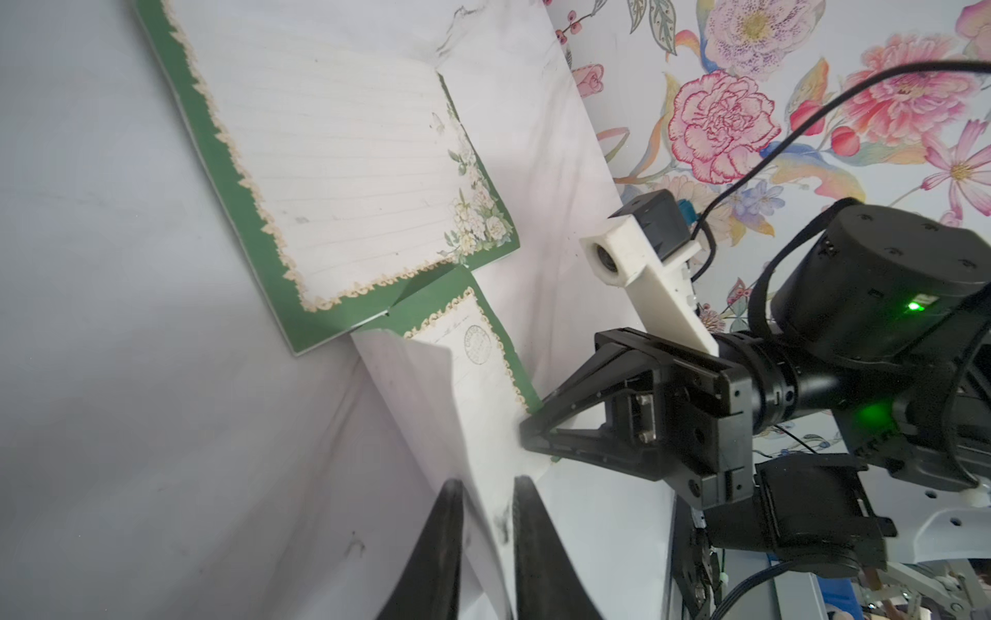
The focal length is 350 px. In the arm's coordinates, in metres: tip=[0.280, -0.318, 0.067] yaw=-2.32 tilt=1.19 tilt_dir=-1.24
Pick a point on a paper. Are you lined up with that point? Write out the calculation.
Paper: pixel (356, 190)
Spot straight below the gripper: (375, 499)
Gap right in the picture ≈ -0.033 m
Gap up in the picture ≈ 0.116 m
Picture right, in the arm's axes = (cos(yaw), sin(yaw)) = (cos(-2.32), sin(-2.32)) = (-0.681, -0.732)
Picture up, in the arm's axes = (-sin(yaw), cos(yaw)) = (0.732, -0.681)
Move = gap right · picture right + gap up · picture up = -0.033 · (-0.681, -0.732) + 0.116 · (0.732, -0.681) = (0.107, -0.055) m
Target = tip + move = (0.280, -0.318) + (0.107, -0.055) = (0.387, -0.373) m
Length of the move = √(0.107² + (-0.055)²) = 0.120 m
Lined up (within 0.02 m)? 0.120 ≥ 0.02, so no
